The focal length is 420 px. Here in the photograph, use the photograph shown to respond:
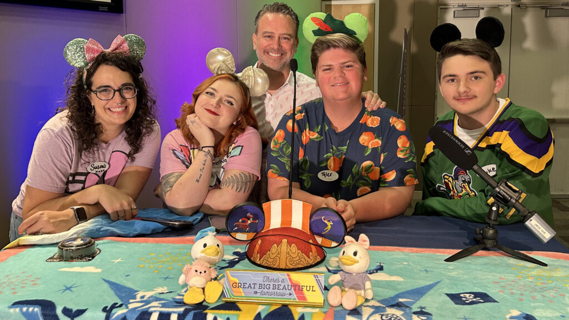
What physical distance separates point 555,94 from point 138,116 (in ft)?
15.4

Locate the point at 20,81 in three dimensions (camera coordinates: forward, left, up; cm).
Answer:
(240, 149, 44)

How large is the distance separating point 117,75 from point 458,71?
4.74 feet

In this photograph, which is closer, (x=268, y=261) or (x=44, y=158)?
(x=268, y=261)

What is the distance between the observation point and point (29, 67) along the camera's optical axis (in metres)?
2.41

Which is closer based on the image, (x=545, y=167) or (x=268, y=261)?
(x=268, y=261)

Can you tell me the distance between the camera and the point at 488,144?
5.49 ft

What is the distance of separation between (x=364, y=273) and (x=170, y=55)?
2217 mm

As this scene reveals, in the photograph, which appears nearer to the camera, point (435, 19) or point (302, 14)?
point (302, 14)

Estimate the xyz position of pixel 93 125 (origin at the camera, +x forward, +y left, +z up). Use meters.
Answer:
(1.86, 0.84, 0.15)

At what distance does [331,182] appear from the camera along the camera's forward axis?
5.86 feet

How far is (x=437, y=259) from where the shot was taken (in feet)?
3.92

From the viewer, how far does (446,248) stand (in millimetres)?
1300

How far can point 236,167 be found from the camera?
5.94ft

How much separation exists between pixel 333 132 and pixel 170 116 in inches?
55.0

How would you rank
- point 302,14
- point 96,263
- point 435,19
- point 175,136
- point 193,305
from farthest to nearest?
point 435,19
point 302,14
point 175,136
point 96,263
point 193,305

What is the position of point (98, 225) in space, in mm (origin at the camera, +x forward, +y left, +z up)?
(1438, 631, -221)

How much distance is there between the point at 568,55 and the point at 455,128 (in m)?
3.92

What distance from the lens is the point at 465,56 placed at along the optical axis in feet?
5.59

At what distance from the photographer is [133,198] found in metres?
1.86

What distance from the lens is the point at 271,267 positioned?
42.3 inches

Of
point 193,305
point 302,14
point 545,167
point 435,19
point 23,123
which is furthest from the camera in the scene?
point 435,19

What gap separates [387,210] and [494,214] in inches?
19.1
